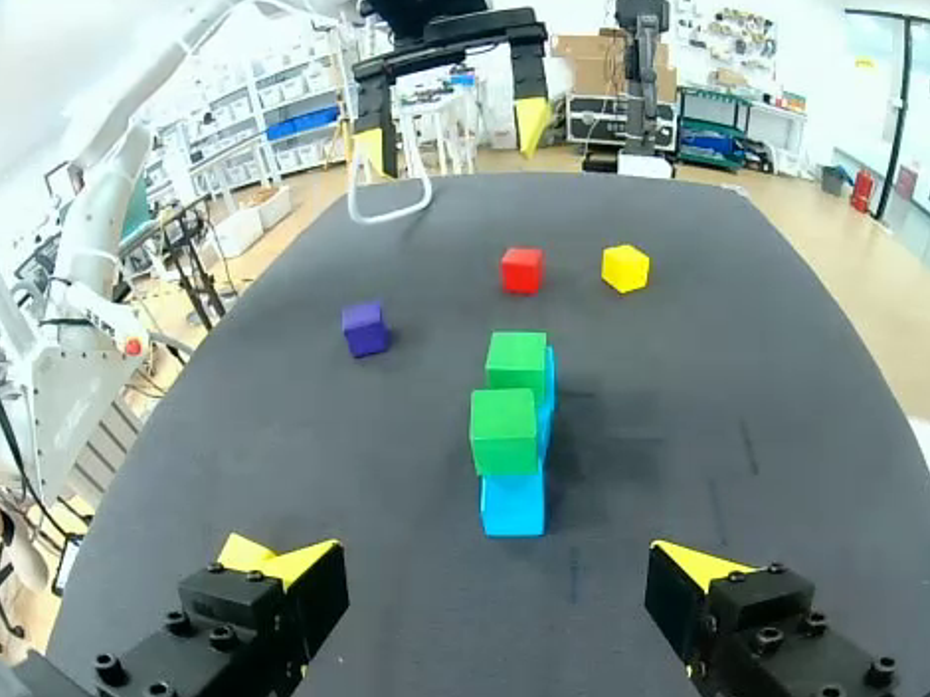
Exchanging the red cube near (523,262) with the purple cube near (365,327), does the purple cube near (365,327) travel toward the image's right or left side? Right.
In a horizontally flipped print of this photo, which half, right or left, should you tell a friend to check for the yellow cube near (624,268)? Left.
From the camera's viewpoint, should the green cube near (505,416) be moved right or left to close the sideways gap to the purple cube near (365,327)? Left.
